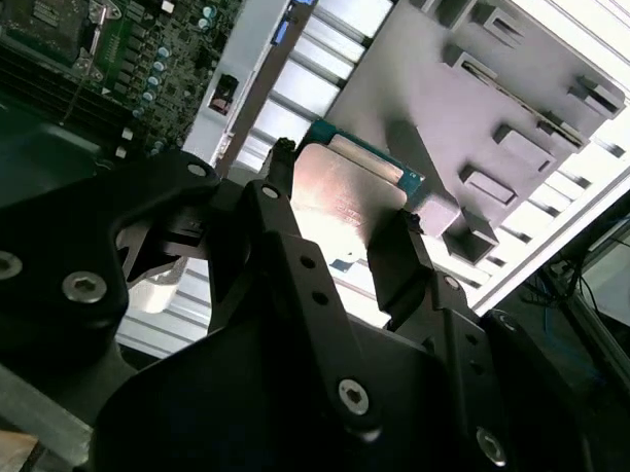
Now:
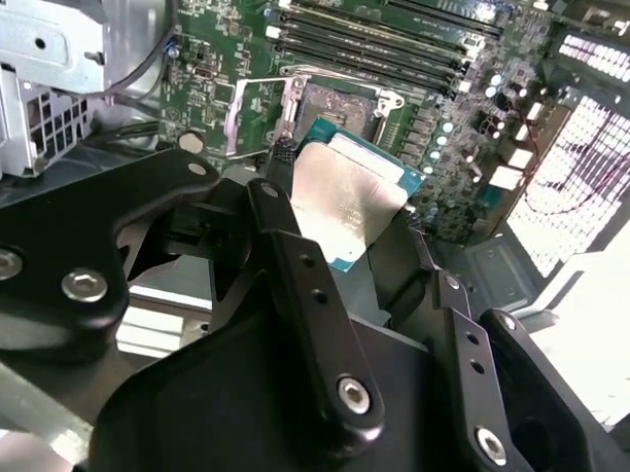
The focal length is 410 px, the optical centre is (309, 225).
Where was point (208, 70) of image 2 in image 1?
out of view
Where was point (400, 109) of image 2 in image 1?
[118, 21]
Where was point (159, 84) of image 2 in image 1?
out of view
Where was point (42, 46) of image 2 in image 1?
out of view
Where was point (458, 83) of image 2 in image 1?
[163, 2]
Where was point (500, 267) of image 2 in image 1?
hidden
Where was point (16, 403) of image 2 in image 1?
on the gripper
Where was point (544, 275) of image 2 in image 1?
hidden
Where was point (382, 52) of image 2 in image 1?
out of view
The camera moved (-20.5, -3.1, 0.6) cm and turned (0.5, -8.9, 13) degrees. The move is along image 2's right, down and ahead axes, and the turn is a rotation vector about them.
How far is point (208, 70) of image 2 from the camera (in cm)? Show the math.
Match in image 1: out of view, so can't triangulate
Depth by eye ≈ 32.2 cm
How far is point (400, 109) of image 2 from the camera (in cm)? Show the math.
Match in image 1: (118, 21)
Lens distortion: small
Without the rotation = (118, 21) rotated by (-0.5, 8.9, -13) degrees = (154, 76)
Shift in x = 154 - 400 = -246 px
Pixels from centre = 154 - 309 = -155 px
Depth = (focal length · move right - pixels from centre · move ahead) / shift = (410 · (-20.5) - (-155) · 0.6) / (-246) = (-8405 - (-93)) / (-246) = -8312 / (-246) = 33.8 cm
